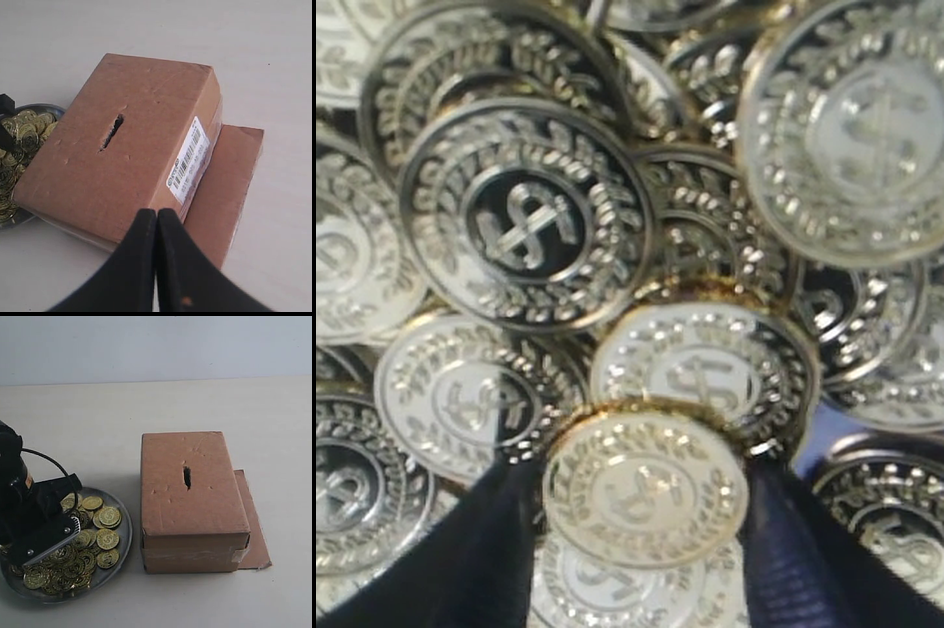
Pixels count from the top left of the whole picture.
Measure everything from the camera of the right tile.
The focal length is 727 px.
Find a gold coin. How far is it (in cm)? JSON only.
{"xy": [643, 486], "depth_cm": 11.5}
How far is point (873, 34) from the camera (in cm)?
8.6
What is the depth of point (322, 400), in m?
0.116
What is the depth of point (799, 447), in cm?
11.4
